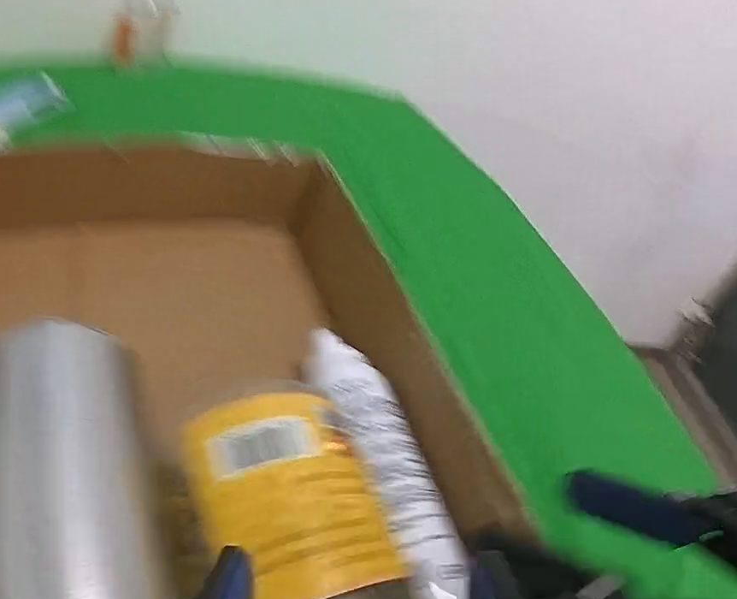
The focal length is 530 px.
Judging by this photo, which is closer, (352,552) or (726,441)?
(352,552)

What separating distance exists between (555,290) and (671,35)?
0.88m

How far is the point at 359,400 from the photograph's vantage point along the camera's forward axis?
22.8 centimetres

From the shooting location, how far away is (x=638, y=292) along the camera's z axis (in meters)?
1.67

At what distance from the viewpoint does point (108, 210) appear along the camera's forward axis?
13.76 inches

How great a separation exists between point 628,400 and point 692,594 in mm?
197

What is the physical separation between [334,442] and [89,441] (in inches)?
3.50

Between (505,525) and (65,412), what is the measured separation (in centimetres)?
18.6

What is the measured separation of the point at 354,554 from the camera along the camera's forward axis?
0.15 metres

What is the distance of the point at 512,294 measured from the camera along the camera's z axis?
0.50 meters

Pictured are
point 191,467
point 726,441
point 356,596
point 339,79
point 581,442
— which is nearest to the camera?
point 356,596

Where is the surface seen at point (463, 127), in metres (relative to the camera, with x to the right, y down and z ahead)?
(0.189, -0.355, 1.014)

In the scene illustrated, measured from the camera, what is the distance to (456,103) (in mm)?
972

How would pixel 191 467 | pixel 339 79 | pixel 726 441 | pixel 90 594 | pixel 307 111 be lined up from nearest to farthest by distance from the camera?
pixel 90 594
pixel 191 467
pixel 307 111
pixel 339 79
pixel 726 441

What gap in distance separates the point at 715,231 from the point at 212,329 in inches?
72.01

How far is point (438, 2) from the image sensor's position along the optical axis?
80.7 cm

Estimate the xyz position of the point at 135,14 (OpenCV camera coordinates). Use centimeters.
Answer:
(-32.2, -43.1, 62.6)

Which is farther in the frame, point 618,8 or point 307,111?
point 618,8

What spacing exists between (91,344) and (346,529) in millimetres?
121

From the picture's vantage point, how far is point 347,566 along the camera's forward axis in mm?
147

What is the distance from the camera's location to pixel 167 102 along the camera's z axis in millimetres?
601

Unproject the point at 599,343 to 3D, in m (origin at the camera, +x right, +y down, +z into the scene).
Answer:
(0.237, 0.037, 0.501)

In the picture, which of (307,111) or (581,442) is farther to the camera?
(307,111)
